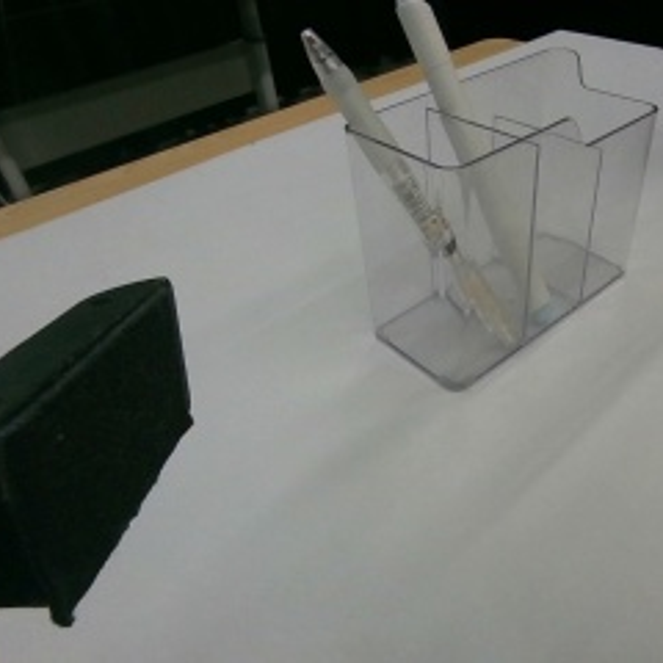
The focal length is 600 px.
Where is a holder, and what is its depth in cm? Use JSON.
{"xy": [531, 203], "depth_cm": 22.1}
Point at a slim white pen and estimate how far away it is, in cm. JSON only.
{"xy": [424, 34], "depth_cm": 22.8}
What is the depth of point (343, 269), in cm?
33.0
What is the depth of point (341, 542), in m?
0.202
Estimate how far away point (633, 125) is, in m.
0.245
